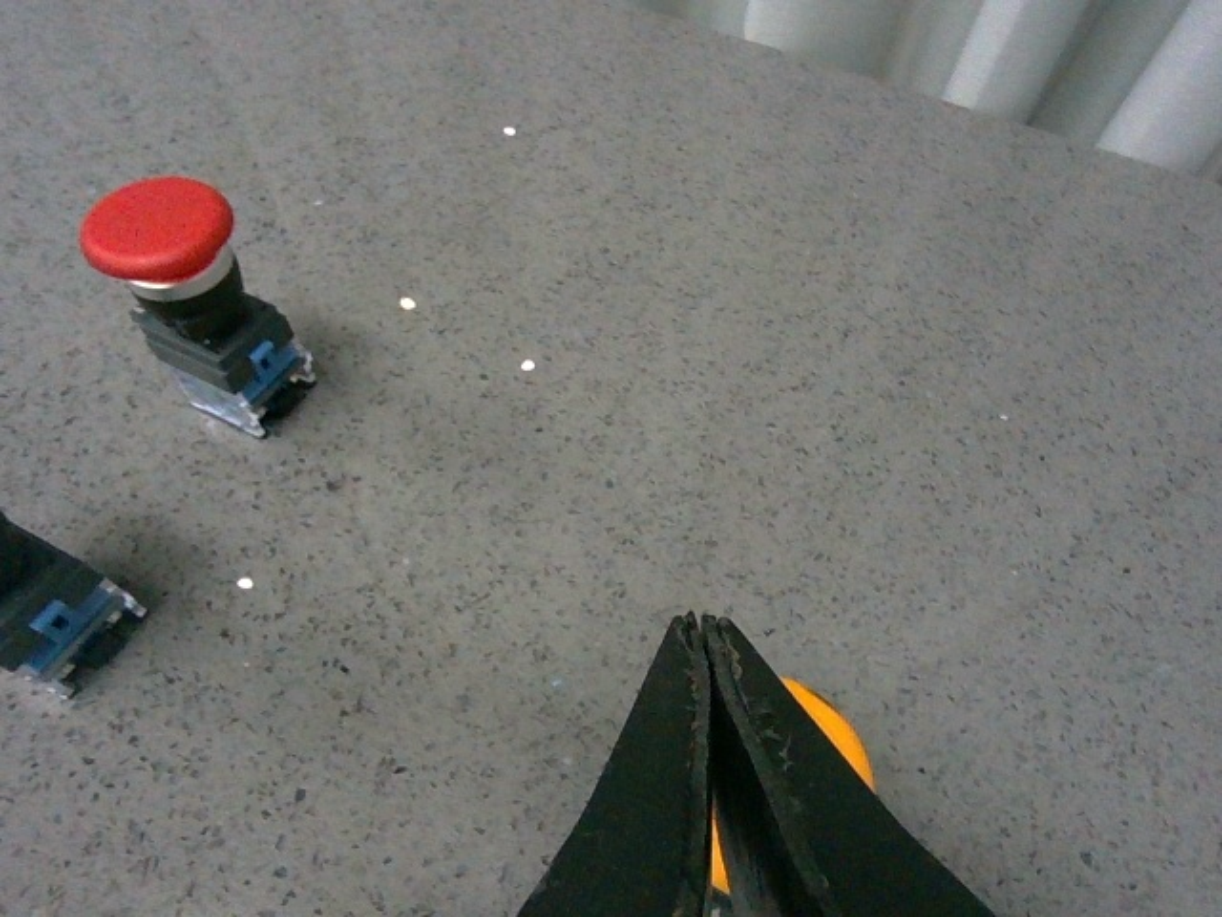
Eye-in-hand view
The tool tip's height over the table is 12 cm.
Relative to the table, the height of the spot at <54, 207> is 0 cm.
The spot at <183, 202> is 8 cm above the table.
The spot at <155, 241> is 8 cm above the table.
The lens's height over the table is 22 cm.
